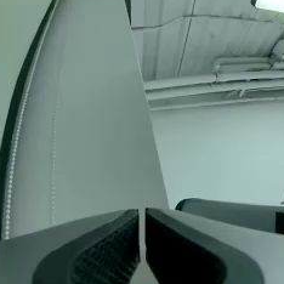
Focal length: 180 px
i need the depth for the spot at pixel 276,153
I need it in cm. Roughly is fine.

218cm

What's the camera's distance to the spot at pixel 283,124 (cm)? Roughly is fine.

230cm

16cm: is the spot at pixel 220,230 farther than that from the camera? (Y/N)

N

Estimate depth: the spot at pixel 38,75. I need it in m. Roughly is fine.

0.34m

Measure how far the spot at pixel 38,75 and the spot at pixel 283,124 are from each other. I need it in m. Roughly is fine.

3.02m

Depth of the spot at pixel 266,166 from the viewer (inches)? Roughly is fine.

84in

